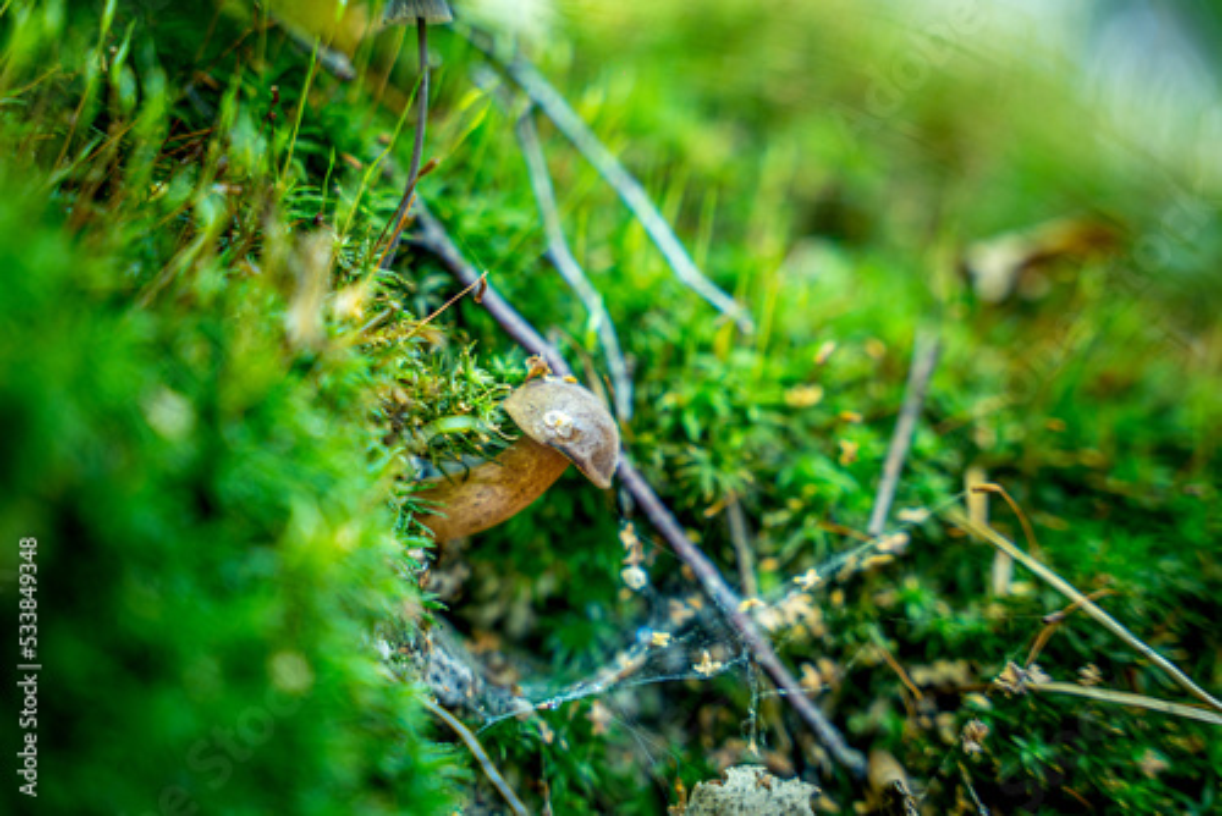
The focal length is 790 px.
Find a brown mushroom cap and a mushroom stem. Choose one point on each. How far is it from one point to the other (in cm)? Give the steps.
Brown mushroom cap: at (568, 423), depth ≈ 13.1 cm
Mushroom stem: at (492, 489), depth ≈ 13.8 cm
Difference in the image plane ≈ 1.8 cm
Depth difference = 13.8 − 13.1 = 0.7 cm
Distance = √(difference in the image plane² + depth difference²) = √(1.8² + 0.7²) = 1.9 cm
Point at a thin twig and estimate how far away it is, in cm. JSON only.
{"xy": [651, 504], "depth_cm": 15.6}
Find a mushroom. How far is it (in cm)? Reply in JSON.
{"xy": [529, 458], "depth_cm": 13.9}
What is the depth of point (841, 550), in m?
0.17
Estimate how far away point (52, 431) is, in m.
0.08
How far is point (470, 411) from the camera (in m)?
0.13
